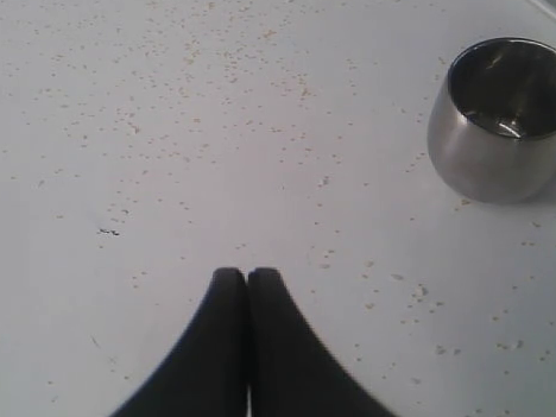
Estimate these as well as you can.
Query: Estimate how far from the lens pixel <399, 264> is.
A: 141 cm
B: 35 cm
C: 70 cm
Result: B: 35 cm
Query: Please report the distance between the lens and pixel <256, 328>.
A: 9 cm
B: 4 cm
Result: A: 9 cm
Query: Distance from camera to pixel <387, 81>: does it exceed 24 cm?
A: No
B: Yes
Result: B: Yes
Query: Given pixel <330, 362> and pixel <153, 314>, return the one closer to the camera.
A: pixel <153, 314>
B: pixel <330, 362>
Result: B: pixel <330, 362>
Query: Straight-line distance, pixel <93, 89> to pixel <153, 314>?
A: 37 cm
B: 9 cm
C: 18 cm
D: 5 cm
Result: C: 18 cm
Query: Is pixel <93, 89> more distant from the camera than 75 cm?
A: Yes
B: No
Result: B: No
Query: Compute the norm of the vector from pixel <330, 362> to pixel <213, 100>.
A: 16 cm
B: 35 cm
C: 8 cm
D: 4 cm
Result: B: 35 cm
